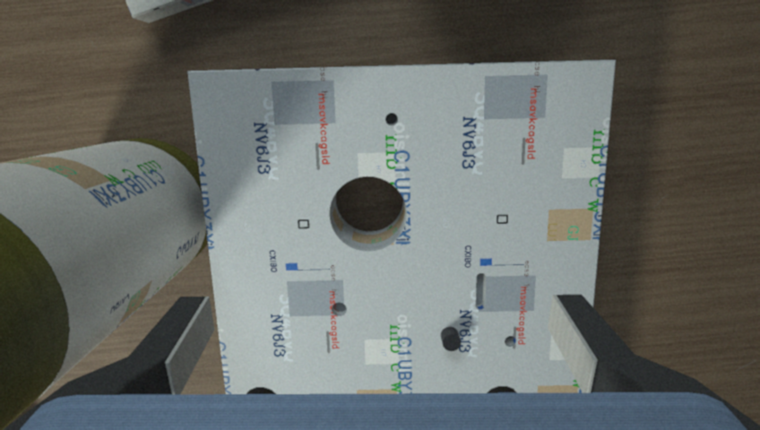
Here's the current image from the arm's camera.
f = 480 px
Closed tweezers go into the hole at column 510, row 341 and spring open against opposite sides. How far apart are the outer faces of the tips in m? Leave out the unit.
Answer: 0.005
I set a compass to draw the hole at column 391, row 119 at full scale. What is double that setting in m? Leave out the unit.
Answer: 0.005
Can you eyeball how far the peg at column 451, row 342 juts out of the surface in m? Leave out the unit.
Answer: 0.007
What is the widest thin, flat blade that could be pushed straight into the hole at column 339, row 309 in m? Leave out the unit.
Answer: 0.007
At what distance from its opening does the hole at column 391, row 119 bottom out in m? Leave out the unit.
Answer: 0.010
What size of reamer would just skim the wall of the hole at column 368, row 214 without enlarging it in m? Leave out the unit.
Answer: 0.033
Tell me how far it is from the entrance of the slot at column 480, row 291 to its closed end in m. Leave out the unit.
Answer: 0.005
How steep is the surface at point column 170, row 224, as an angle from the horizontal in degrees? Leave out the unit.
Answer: 90
